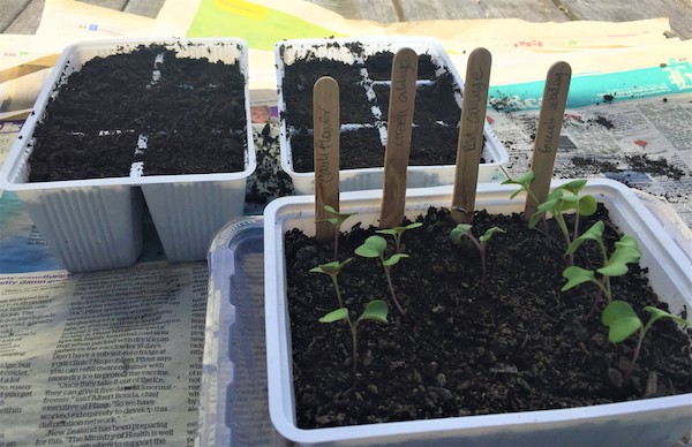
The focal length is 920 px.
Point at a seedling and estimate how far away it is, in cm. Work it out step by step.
Location: (609, 264)
Opposite edges: (563, 290), (631, 236)
Apparent size = √((631 - 563)² + (290 - 236)²) = 87 px
True size ≈ 3.2 cm
Depth = focal length × true size / apparent size = 920 × 3.2 / 87 = 33.8 cm
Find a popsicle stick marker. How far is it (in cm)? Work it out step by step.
Location: (398, 138)
Opposite edges: (389, 226), (407, 48)
Apparent size = √((407 - 389)² + (226 - 48)²) = 179 px
True size ≈ 7.0 cm
Depth = focal length × true size / apparent size = 920 × 7.0 / 179 = 36.0 cm
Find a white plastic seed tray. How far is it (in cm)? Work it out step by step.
Location: (376, 173)
Opposite edges: (277, 65), (496, 168)
Apparent size = √((496 - 277)² + (168 - 65)²) = 242 px
True size ≈ 12.3 cm
Depth = focal length × true size / apparent size = 920 × 12.3 / 242 = 46.8 cm
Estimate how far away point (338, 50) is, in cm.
57.1
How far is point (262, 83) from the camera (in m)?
0.598
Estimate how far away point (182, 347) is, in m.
0.424
